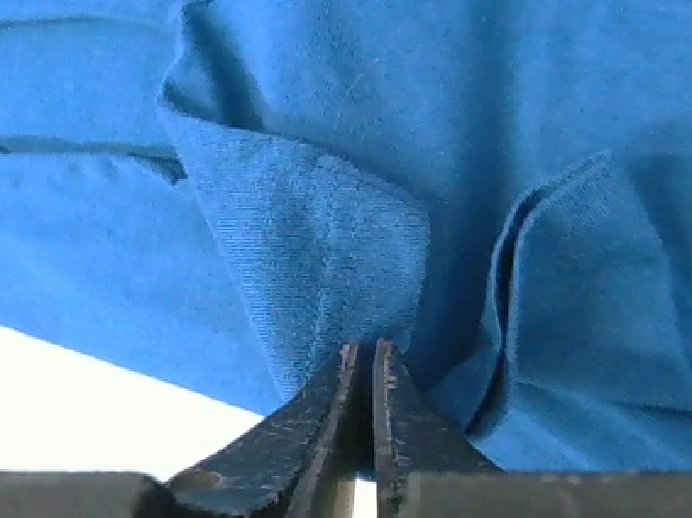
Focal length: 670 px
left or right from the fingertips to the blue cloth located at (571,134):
Right
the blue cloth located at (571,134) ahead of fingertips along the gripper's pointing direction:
4.7 centimetres
